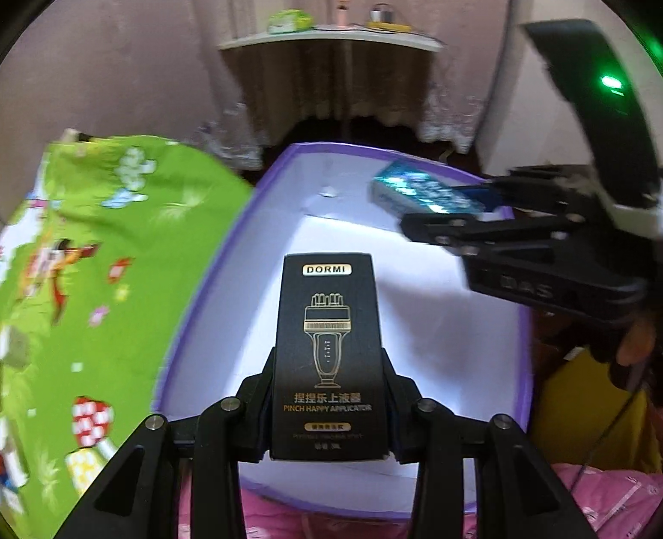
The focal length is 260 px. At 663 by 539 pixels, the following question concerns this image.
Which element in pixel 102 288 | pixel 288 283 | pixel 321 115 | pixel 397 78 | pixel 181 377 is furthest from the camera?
pixel 321 115

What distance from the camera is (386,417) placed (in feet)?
0.242

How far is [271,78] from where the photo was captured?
95.4 centimetres

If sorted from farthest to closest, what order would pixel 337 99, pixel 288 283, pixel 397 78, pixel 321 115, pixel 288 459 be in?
1. pixel 321 115
2. pixel 337 99
3. pixel 397 78
4. pixel 288 283
5. pixel 288 459

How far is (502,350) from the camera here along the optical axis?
0.185 metres

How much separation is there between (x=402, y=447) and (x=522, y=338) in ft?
0.522

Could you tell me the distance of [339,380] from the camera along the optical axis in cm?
8.1

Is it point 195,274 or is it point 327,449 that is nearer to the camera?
point 327,449

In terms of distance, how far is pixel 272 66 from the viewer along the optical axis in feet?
2.994

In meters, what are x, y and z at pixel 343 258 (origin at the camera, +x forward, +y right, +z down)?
(0.109, 0.005, -0.005)

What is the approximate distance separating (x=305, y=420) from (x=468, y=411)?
21.2 centimetres

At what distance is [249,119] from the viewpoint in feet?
3.016

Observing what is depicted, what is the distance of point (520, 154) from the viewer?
94.4cm

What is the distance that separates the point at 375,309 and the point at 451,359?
209 millimetres

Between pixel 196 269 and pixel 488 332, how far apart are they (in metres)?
0.273

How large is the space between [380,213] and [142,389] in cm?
32.0

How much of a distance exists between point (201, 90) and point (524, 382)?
37.56 inches

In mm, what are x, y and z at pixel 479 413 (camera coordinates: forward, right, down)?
(182, 133, 125)

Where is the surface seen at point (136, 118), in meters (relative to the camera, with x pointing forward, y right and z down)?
(0.461, -0.499, -0.402)

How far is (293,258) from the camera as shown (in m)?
0.109

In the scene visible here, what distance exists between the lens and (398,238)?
34.3cm

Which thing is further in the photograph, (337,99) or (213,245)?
(337,99)

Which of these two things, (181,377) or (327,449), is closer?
(327,449)
